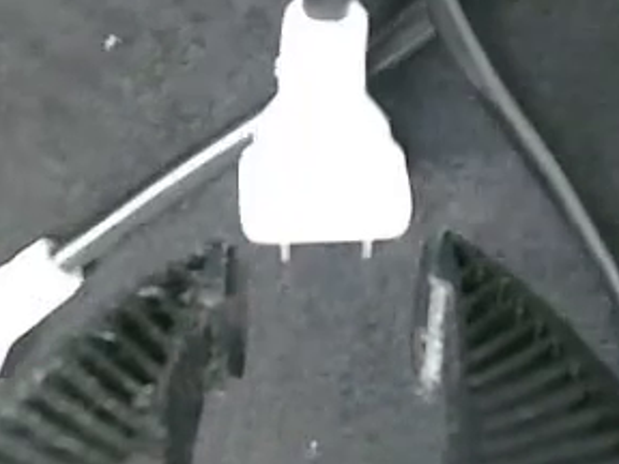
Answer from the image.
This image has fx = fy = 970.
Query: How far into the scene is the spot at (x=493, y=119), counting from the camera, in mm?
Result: 139
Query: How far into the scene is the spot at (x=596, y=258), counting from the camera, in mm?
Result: 152
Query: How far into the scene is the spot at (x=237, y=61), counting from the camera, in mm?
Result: 135
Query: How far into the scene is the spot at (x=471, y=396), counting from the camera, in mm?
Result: 103
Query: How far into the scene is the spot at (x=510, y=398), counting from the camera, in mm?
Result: 103
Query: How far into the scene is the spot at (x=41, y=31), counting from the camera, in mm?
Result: 134
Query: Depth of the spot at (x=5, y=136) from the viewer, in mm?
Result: 145
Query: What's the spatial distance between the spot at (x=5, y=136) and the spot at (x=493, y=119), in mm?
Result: 72
